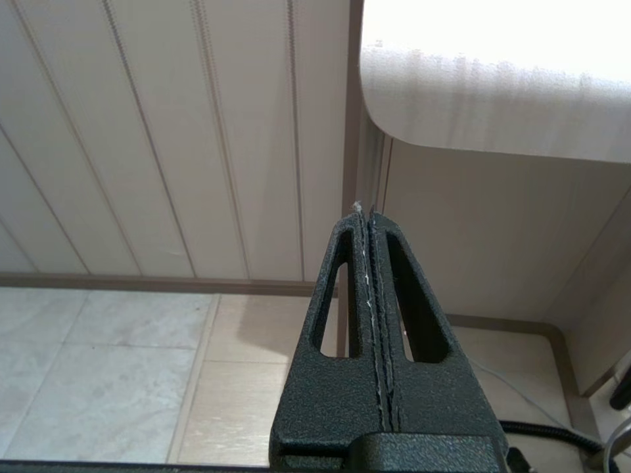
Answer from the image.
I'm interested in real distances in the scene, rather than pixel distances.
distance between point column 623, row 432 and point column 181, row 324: 82 cm
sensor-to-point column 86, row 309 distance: 95 cm
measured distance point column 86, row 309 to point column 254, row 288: 37 cm
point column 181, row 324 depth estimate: 92 cm
